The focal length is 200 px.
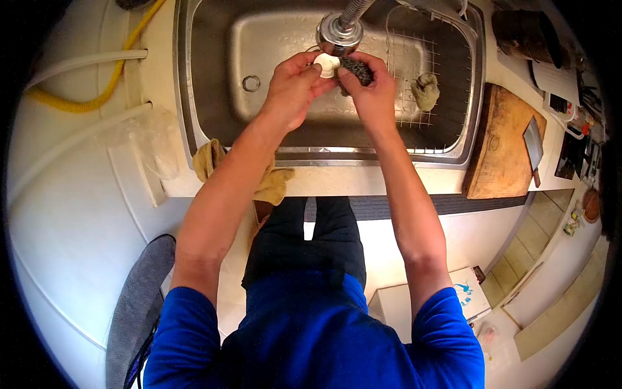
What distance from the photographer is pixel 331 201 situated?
0.654 m

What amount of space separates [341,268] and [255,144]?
37.4 cm

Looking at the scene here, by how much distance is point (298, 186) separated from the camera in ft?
1.370

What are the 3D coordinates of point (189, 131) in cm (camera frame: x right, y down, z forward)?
(-25.3, -12.4, 34.1)

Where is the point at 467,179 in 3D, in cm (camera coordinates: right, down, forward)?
(40.5, -2.9, 40.2)

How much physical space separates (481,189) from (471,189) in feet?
0.156

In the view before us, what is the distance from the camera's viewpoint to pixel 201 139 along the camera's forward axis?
1.185 ft

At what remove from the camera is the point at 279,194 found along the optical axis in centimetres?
41.3

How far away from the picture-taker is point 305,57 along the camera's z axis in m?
0.258

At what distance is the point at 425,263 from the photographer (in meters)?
0.281

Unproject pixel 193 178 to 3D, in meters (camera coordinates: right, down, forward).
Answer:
(-0.276, -0.030, 0.404)

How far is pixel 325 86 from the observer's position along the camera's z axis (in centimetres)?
29.6

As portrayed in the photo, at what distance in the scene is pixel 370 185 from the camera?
425 millimetres

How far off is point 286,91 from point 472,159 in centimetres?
46.3

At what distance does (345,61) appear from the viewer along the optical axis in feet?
0.862

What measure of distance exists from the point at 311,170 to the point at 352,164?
3.28 inches
